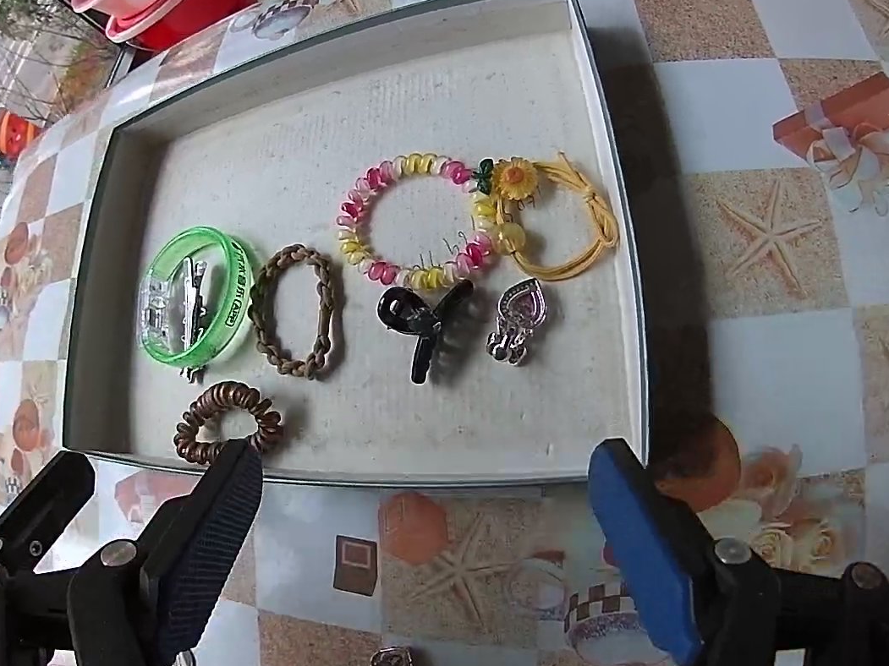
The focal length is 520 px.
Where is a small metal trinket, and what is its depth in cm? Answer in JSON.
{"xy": [524, 302], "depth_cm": 19.6}
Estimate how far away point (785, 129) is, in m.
0.178
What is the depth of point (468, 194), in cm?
21.8
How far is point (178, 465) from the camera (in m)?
0.208
